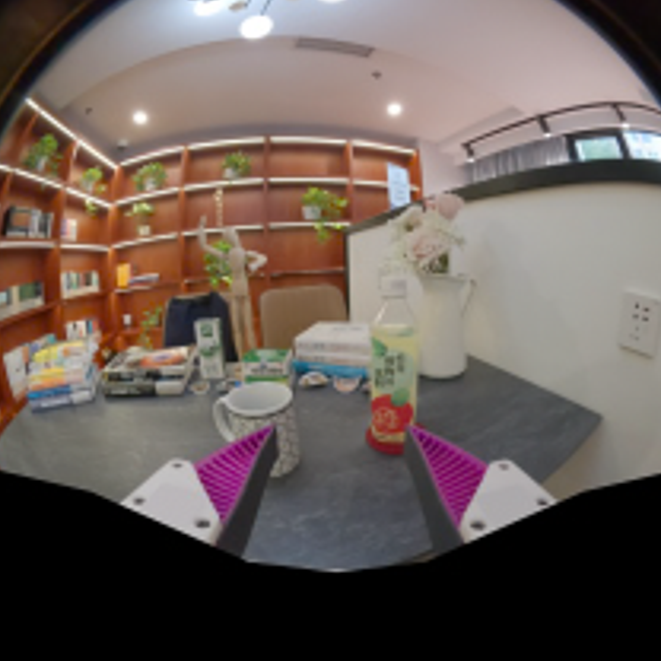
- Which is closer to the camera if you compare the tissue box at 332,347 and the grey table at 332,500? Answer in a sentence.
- I'd say the grey table.
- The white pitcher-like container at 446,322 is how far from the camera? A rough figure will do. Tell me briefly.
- Somewhere near 0.50 meters.
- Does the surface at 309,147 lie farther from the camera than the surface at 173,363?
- yes
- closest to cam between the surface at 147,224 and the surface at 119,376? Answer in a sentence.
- The surface at 119,376 sits closer.
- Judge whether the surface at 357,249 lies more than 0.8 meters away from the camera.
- yes
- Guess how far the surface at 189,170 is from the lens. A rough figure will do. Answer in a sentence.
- It's about 2.04 meters away.
